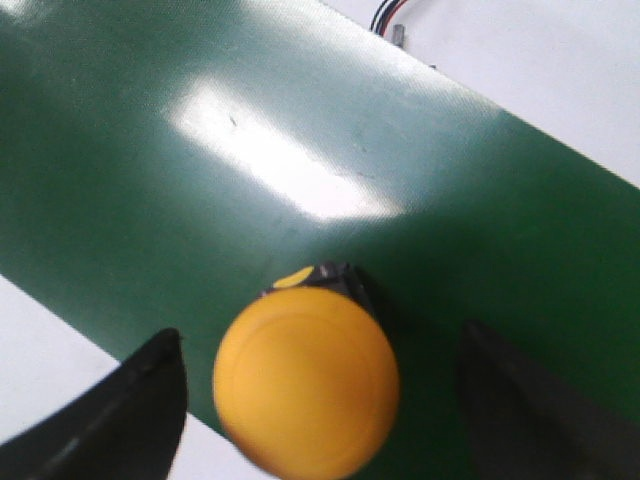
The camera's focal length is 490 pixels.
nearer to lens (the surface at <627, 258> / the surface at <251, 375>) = The surface at <251, 375>.
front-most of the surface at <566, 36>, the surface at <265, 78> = The surface at <265, 78>.
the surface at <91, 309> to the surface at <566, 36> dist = 0.242 m.
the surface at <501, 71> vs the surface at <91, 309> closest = The surface at <91, 309>.
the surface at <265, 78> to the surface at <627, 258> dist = 0.137 m.
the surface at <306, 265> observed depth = 0.176 m.
